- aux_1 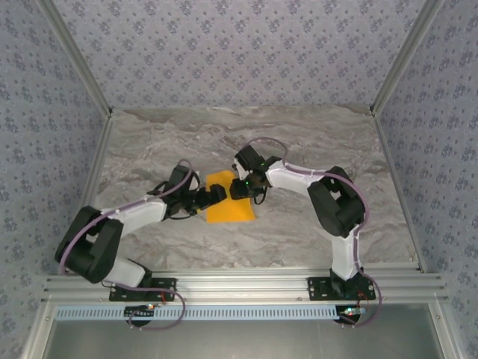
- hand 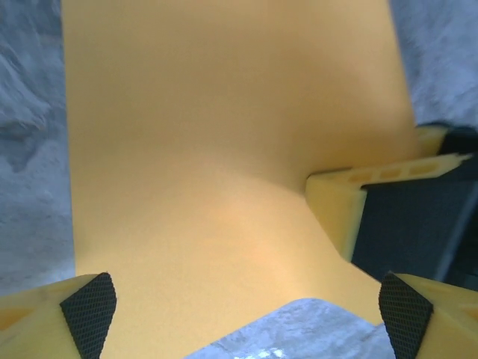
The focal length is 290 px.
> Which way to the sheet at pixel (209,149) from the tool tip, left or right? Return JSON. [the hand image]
{"answer": "left"}
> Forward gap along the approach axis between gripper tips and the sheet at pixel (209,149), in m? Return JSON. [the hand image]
{"answer_m": 0.062}
